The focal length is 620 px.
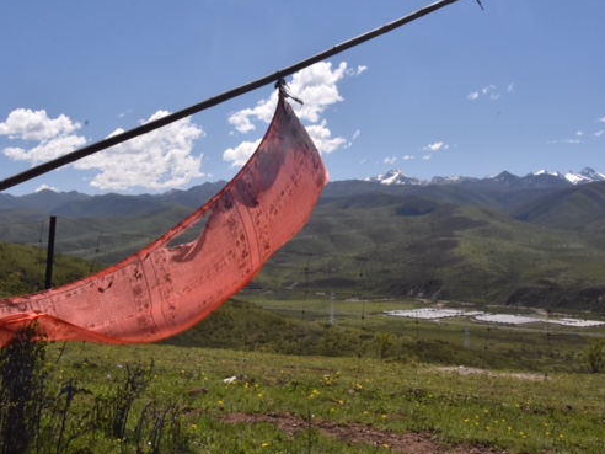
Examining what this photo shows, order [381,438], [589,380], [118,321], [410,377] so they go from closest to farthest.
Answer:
[118,321] → [381,438] → [410,377] → [589,380]

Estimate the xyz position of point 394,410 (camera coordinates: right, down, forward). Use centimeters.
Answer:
(189, 378, 1273)

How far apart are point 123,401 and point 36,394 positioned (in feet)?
9.59

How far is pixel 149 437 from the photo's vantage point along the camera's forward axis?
26.7ft

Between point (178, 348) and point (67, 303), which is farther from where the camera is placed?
point (178, 348)

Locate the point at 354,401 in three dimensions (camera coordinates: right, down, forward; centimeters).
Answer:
(113, 378, 1336)

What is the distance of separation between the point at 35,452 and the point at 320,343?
126ft

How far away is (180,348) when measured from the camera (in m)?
26.8

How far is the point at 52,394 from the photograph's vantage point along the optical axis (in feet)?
22.7

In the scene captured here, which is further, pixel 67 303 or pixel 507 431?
pixel 507 431

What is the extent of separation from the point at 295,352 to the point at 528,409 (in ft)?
91.9

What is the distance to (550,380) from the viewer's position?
75.0 ft

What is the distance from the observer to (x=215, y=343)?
4687cm

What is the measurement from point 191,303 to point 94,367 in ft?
38.1

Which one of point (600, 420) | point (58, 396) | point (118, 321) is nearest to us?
point (118, 321)

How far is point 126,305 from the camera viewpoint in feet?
18.3

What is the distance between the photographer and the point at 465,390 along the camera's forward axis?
55.6 feet

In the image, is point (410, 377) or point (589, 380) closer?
point (410, 377)

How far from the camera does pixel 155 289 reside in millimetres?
5544

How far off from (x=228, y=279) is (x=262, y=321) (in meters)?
51.8

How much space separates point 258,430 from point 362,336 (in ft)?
122

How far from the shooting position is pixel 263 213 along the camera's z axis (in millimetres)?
5748

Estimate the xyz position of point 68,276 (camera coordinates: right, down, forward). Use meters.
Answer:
(-25.21, 5.29, 66.79)
